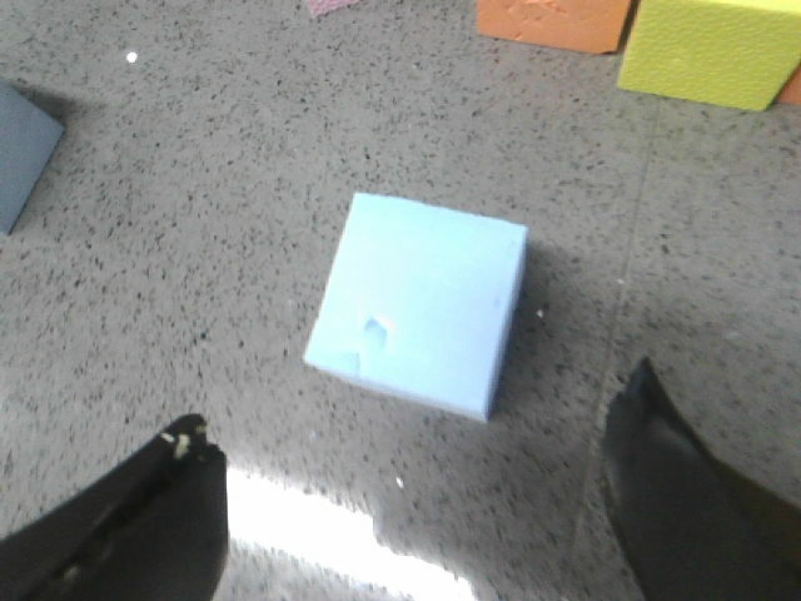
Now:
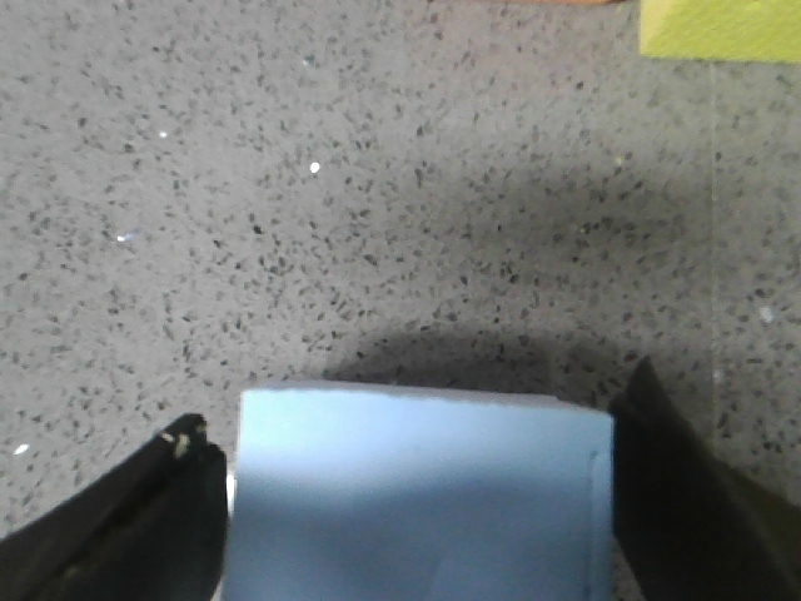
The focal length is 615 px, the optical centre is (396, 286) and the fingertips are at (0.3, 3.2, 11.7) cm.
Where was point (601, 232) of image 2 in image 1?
[572, 186]
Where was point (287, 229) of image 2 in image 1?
[384, 158]
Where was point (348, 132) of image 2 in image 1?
[431, 108]
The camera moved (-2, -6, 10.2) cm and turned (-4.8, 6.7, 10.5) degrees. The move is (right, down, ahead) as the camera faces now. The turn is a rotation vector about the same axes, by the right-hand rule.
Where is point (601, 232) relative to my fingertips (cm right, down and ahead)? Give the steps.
Same point in image 1: (572, 186)
Lens distortion: small
With the camera's turn undone = (572, 186) rotated by (4.8, -6.7, -10.5) degrees = (474, 112)
Parallax in x = 474 - 601 = -127 px
Pixels from centre = 474 - 396 = 78 px
Depth = (focal length * move right - pixels from centre * move ahead) / parallax = (615 * (-2) - 78 * 10.2) / (-127) = (-1230 - 795.6) / (-127) = -2025.6 / (-127) = 15.9 cm
Right of the camera = (x - centre x) * depth / focal length = (601 - 396) * 15.9 / 615 = 5.3 cm
Down from the camera = (y - centre y) * depth / focal length = (232 - 286) * 15.9 / 615 = -1.4 cm
Offset = (right, down, depth) - fingertips = (5.3, -1.4, 15.9) - (0.3, 3.2, 11.7) = (5.0, -4.6, 4.2) cm
Between the fingers? no
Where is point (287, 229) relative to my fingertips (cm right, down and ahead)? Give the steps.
Same point in image 1: (384, 158)
Lens distortion: small
With the camera's turn undone = (384, 158) rotated by (4.8, -6.7, -10.5) degrees = (282, 113)
Parallax in y = 113 - 229 = -116 px
Pixels from centre = 113 - 286 = -173 px
Depth = (focal length * move down - pixels from centre * move ahead) / parallax = (615 * (-6) - (-173) * 10.2) / (-116) = (-3690 - (-1764.6)) / (-116) = -1925.4 / (-116) = 16.6 cm
Right of the camera = (x - centre x) * depth / focal length = (287 - 396) * 16.6 / 615 = -2.9 cm
Down from the camera = (y - centre y) * depth / focal length = (229 - 286) * 16.6 / 615 = -1.5 cm
Offset = (right, down, depth) - fingertips = (-2.9, -1.5, 16.6) - (0.3, 3.2, 11.7) = (-3.2, -4.7, 4.9) cm
Between the fingers? no
